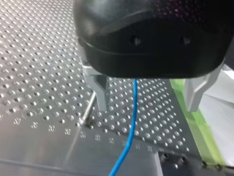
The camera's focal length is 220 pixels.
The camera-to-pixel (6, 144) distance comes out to 0.25 meters.
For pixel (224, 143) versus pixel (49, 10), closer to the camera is pixel (224, 143).
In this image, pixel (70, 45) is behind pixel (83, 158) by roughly 0.19 meters.
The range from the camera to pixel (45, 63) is 0.38 meters.
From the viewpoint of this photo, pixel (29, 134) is 0.27 meters away.
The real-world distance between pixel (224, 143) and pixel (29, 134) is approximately 0.34 meters.
